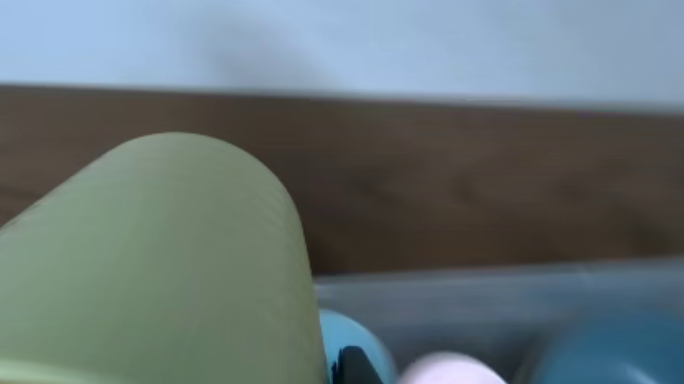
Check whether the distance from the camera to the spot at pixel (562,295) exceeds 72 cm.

Nope

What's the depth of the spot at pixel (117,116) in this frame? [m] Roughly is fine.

0.51

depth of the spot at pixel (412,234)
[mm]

480

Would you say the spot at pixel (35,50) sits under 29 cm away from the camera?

Nope

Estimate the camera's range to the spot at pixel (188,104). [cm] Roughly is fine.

52

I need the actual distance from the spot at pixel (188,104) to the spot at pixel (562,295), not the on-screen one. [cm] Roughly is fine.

37

